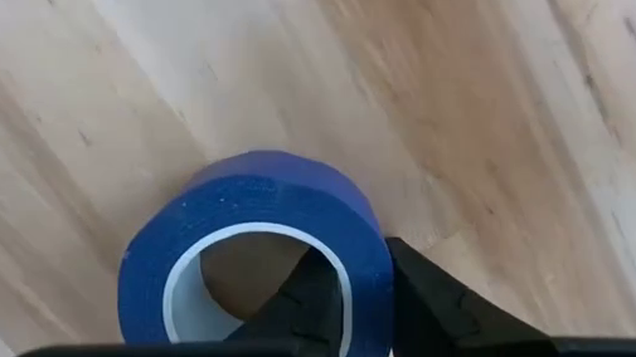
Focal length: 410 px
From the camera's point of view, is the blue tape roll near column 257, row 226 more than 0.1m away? Nope
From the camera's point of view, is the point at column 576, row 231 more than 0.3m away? Nope
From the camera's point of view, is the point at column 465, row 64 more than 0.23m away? Nope
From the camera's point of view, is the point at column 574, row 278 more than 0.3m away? Nope
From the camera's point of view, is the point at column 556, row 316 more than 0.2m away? Nope
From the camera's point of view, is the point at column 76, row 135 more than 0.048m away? Yep
